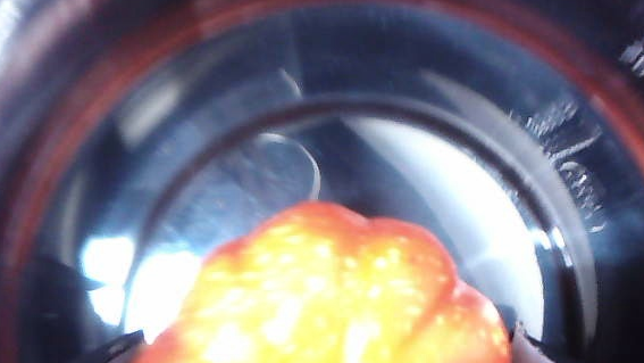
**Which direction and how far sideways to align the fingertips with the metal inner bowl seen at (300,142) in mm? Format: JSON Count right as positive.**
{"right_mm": -9}

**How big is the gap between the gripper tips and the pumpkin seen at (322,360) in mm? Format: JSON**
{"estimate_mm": 46}

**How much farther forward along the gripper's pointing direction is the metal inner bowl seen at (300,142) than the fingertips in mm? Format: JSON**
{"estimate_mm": 41}

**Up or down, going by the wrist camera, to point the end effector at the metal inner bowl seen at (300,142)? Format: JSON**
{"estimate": "up"}

